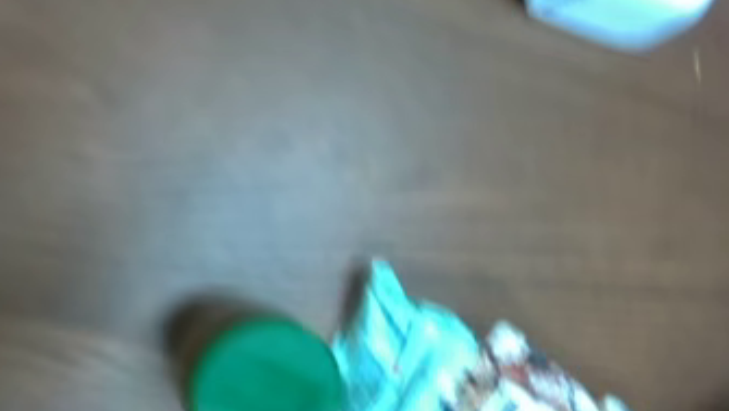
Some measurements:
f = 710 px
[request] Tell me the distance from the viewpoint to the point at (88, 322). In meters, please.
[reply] ~0.342 meters.
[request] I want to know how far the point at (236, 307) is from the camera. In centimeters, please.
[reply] ~36.9 centimeters.
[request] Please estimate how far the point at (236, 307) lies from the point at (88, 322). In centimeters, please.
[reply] ~7.5 centimeters.
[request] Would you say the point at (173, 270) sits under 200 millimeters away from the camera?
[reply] No.
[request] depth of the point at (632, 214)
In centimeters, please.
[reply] ~46.2 centimeters.
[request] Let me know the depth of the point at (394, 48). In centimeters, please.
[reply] ~40.6 centimeters.
